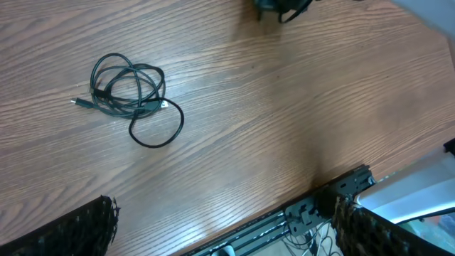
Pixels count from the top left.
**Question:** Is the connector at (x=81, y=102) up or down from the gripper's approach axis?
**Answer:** Down

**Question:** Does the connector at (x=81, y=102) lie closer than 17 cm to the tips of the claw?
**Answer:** No

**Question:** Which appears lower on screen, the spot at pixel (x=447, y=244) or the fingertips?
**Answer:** The spot at pixel (x=447, y=244)

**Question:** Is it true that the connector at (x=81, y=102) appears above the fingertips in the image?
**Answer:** Yes

